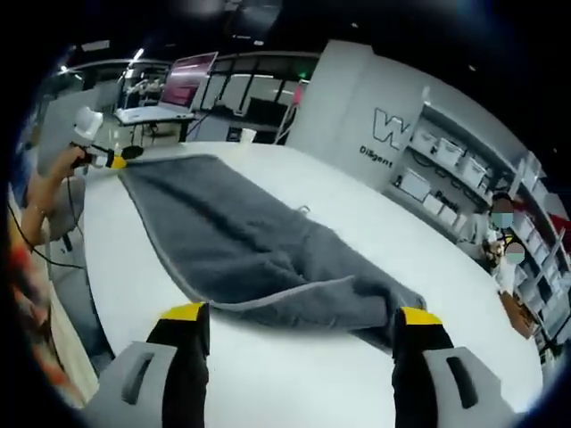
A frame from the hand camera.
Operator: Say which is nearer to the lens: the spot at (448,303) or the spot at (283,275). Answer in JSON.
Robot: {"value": "spot at (283,275)"}
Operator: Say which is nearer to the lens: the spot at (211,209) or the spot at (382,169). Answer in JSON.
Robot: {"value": "spot at (211,209)"}
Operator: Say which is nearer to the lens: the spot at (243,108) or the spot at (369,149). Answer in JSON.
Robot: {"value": "spot at (369,149)"}
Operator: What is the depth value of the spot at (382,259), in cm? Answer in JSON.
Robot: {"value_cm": 40.1}
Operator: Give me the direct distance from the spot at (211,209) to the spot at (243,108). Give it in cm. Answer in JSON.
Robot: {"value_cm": 432.1}
